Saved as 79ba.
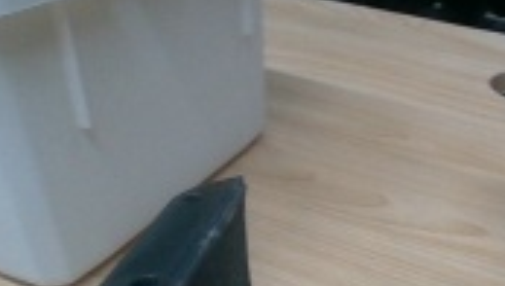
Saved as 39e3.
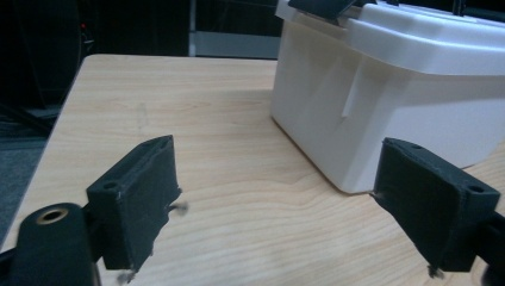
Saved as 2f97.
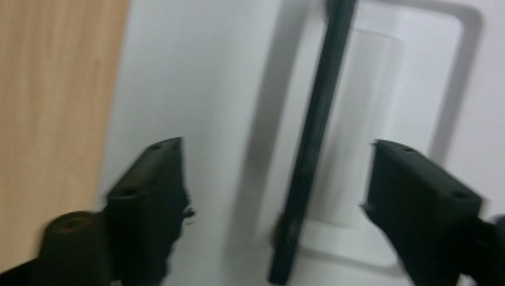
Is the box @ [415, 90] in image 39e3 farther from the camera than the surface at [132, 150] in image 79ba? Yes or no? No
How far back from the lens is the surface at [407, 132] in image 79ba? 35.7 centimetres
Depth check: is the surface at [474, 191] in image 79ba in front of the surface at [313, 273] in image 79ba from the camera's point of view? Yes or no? No
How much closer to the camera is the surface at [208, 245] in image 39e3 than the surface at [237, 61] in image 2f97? 10.0 centimetres
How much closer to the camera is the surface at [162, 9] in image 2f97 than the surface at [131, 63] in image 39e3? 14.6 centimetres
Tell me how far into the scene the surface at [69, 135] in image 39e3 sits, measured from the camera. 24.4 centimetres
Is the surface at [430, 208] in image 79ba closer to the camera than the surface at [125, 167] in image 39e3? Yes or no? No
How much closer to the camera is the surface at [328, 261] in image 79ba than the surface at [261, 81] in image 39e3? 16.6 centimetres
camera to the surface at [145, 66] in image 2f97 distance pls 28.0 centimetres
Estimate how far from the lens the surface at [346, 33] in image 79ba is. 49.4 centimetres
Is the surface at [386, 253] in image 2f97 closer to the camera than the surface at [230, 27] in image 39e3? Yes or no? Yes
